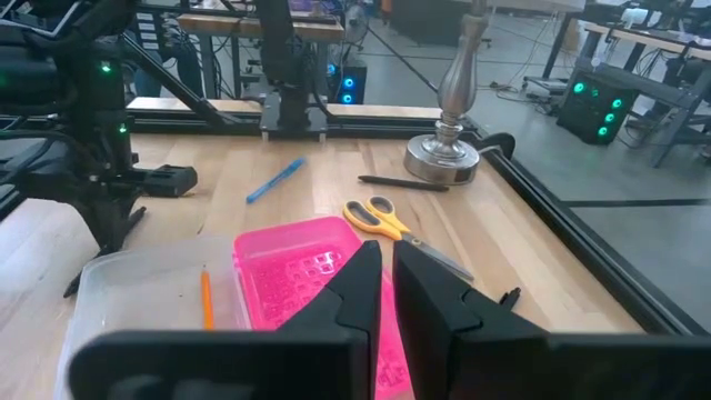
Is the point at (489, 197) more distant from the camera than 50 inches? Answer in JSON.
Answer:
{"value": false}
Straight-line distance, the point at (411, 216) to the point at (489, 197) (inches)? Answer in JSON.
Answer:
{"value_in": 6.0}
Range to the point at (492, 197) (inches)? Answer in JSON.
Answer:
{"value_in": 22.8}
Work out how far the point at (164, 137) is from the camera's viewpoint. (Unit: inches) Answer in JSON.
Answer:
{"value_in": 25.4}
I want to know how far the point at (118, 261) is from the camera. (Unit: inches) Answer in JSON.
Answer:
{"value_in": 13.6}
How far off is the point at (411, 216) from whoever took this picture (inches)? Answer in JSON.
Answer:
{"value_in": 20.2}
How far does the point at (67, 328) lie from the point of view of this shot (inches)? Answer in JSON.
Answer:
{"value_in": 12.4}
